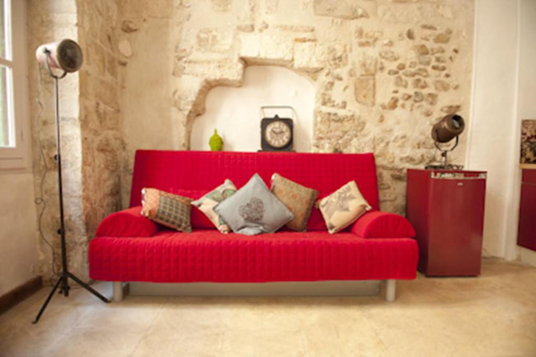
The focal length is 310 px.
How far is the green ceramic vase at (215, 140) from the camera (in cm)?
288.2
